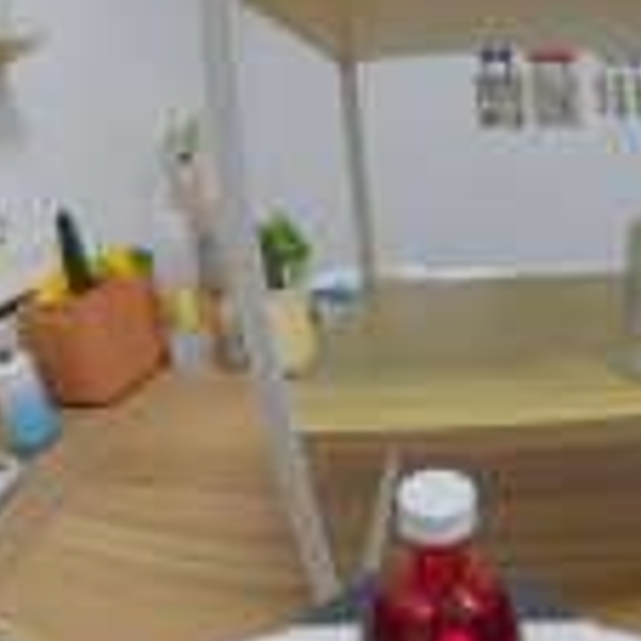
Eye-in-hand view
> How far is the wooden worktop @ <133, 524> from the surface at <343, 184>? Tell me briefly.
Straight line: 1740 mm.
> Which one is closer up, the surface at <558, 422> or the wooden worktop @ <133, 524>? Answer in a sentence.
The surface at <558, 422> is nearer.
> Estimate the distance between the camera and the surface at <570, 76>. Answer in a sentence.
The depth is 1576 mm.
> Does the surface at <485, 286> sit beyond the 680 mm mark from the camera?
Nope
> Which of these is closer to the viewer: the surface at <343, 184> or the surface at <280, 428>? Tell me briefly.
The surface at <280, 428>, I think.
> depth of the surface at <93, 621>
Tell me briefly.
Estimated at 271 mm.
